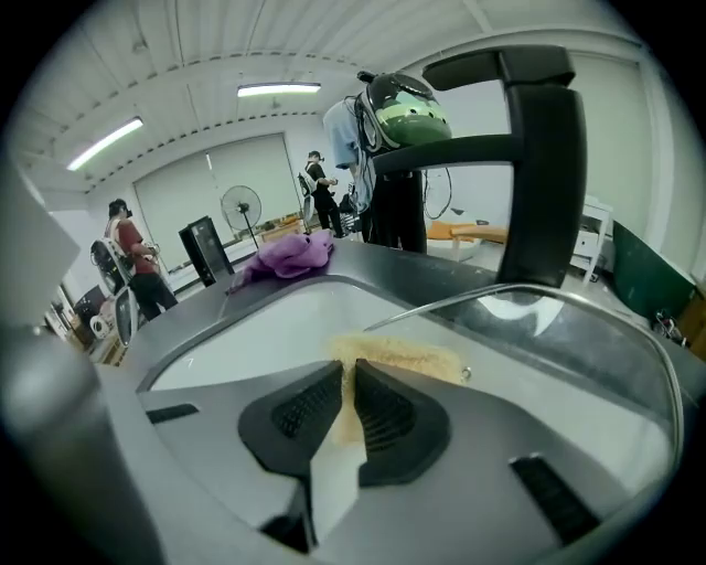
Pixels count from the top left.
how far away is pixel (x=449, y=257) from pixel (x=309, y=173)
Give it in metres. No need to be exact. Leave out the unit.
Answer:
2.6
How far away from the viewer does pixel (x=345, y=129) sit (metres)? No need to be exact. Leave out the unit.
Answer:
0.6
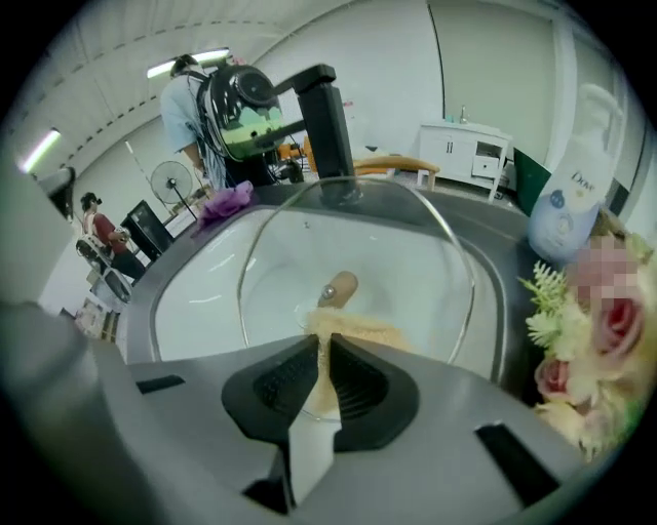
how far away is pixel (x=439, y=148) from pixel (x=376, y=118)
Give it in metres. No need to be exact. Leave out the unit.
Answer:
1.1
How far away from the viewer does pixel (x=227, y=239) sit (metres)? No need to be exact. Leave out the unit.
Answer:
0.3
